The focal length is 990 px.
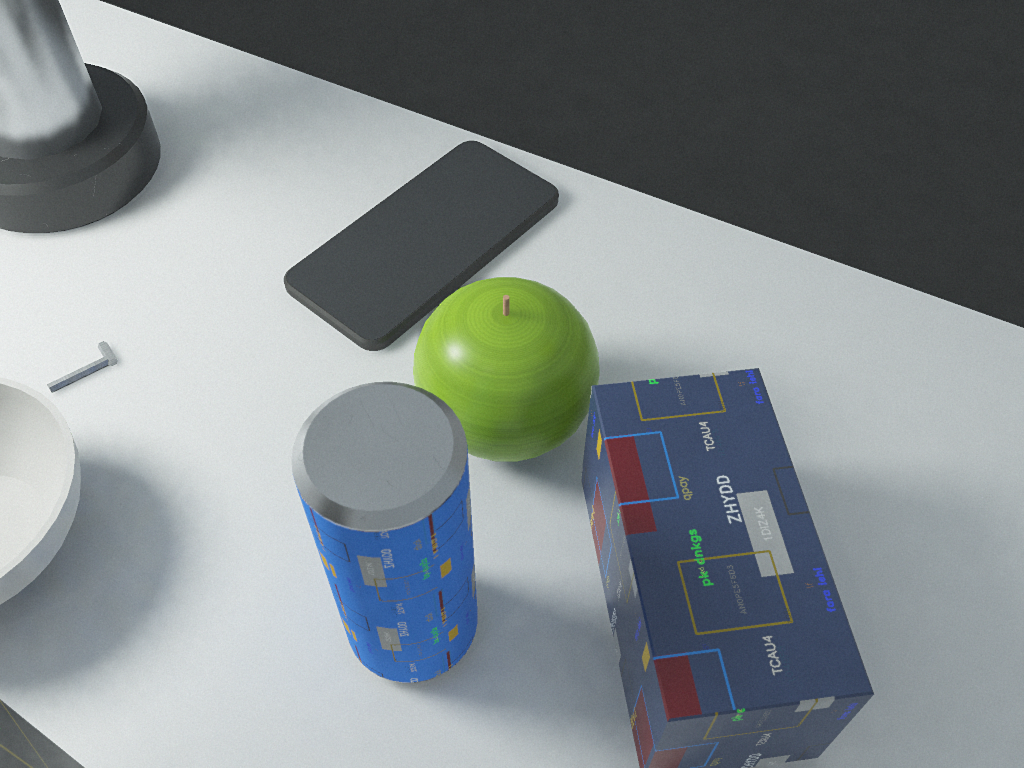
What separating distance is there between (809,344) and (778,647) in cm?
20.7

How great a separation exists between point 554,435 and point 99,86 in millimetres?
343

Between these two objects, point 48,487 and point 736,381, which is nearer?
point 736,381

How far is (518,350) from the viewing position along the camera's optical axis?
0.40 metres

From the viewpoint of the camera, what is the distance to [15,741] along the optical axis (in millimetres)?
265

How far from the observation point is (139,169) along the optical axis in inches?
21.29

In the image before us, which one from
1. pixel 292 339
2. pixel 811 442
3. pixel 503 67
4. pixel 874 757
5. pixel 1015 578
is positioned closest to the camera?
pixel 874 757

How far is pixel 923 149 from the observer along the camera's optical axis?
1.76m

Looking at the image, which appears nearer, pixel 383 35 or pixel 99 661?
pixel 99 661

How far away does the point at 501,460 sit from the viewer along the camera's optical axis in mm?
422

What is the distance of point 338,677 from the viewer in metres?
0.39

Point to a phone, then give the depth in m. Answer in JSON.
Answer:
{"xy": [420, 244], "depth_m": 0.518}

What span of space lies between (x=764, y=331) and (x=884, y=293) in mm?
71

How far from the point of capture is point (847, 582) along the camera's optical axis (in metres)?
0.41

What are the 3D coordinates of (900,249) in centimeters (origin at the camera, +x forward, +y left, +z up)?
(161.8, -63.8, 22.1)

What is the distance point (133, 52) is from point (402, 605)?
46.5 centimetres

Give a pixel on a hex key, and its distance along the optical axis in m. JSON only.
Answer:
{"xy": [86, 369], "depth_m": 0.474}

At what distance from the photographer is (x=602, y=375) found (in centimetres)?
47.8

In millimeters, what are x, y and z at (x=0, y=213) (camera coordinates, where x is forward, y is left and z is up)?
(519, 269, 90)
